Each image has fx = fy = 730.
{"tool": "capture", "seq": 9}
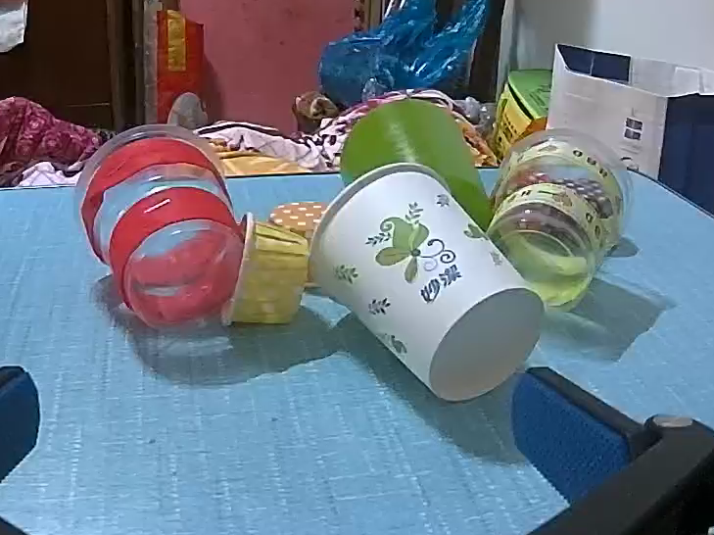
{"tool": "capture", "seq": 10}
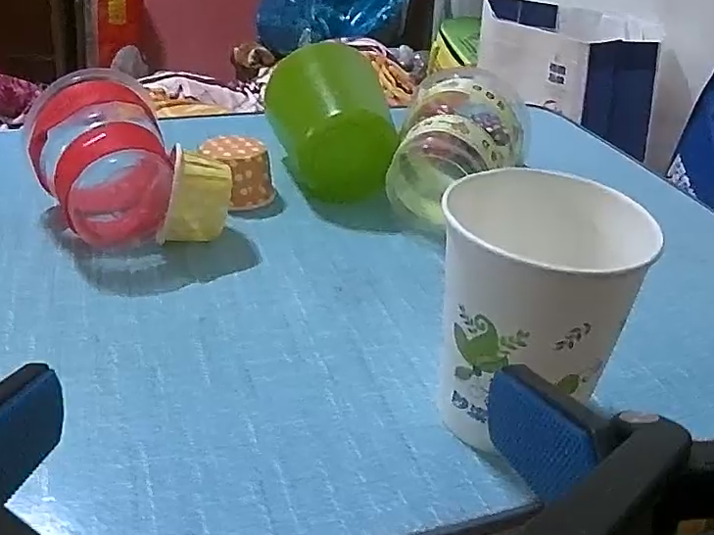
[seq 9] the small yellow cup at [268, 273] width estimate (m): 0.029
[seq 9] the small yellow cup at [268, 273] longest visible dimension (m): 0.042
